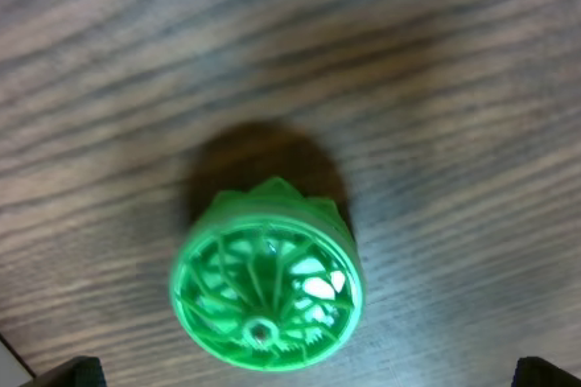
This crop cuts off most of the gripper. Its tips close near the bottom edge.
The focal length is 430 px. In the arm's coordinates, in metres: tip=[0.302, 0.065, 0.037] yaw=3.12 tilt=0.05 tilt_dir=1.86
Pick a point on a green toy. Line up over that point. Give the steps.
Green toy: pixel (268, 276)
Going straight down, the gripper lands at: (300, 334)
Error right in the picture ≈ -0.007 m
Error up in the picture ≈ 0.014 m
Picture right, in the arm's axes = (cos(yaw), sin(yaw)) = (cos(3.12), sin(3.12)) = (-1.000, 0.022)
Picture up, in the arm's axes = (-sin(yaw), cos(yaw)) = (-0.022, -1.000)
Move = error right × picture right + error up × picture up = -0.007 × (-1.000, 0.022) + 0.014 × (-0.022, -1.000) = (0.007, -0.014) m
Goal = tip + move = (0.302, 0.065) + (0.007, -0.014) = (0.309, 0.051) m
Length of the move = √(0.007² + (-0.014)²) = 0.016 m
Lined up to begin with (within 0.02 m)? 0.016 < 0.02, so yes
